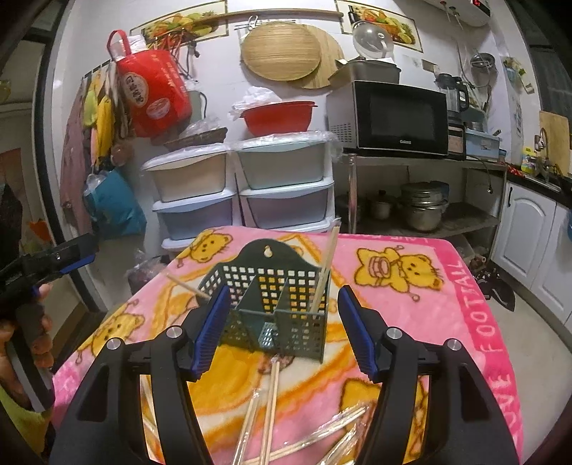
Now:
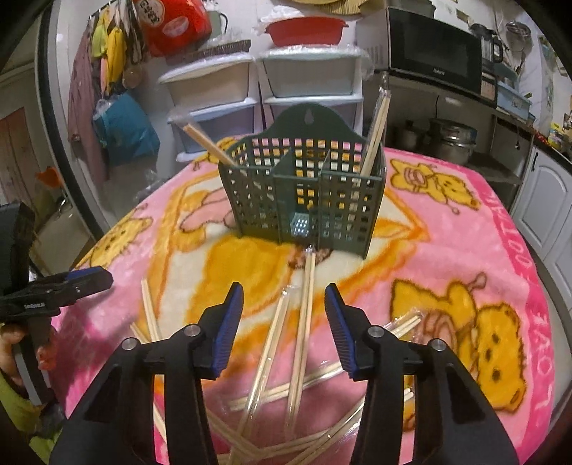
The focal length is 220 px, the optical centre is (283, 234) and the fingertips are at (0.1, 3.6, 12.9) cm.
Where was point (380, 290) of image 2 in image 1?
[332, 390]
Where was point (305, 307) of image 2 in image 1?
[270, 404]
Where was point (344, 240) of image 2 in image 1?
[303, 350]
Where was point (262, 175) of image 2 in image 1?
[231, 309]
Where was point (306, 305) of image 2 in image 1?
[271, 403]
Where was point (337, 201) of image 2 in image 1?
[292, 328]
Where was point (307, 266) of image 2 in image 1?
[273, 372]
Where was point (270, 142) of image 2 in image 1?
[238, 269]
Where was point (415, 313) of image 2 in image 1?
[361, 405]
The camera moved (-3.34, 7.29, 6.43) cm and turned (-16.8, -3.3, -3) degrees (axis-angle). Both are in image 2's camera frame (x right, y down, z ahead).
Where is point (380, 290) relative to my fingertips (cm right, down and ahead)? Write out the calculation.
In image 1: (332, 390)
Lens distortion: large, but it mostly cancels out here
Corrected for the turn = (332, 390) rotated by (16.8, 3.3, 3) degrees = (332, 311)
Shift in x = 332 − 380 = -48 px
Pixels from centre = 332 − 283 = 49 px
Depth = (focal length × move right − pixels from centre × move ahead) / shift = (220 × (-3.34) − 49 × 6.43) / (-48) = (-734.8 − 315.07) / (-48) = -1049.87 / (-48) = 21.9 cm
Right of the camera ≈ 10.6 cm
Down from the camera ≈ 6.1 cm
Offset = (right, down, depth) − fingertips = (10.6, 6.1, 21.9) − (0.1, 3.6, 12.9) = (10.5, 2.5, 9.0) cm
Between the fingers? no
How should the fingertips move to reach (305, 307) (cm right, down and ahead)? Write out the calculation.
In image 1: (270, 404)
Lens distortion: too large to triangulate
Depth ≈ 20.4 cm
Right of the camera ≈ 2.1 cm
Down from the camera ≈ 7.0 cm
Offset = (right, down, depth) − fingertips = (2.1, 7.0, 20.4) − (0.1, 3.6, 12.9) = (2.0, 3.4, 7.5) cm
Between the fingers? no
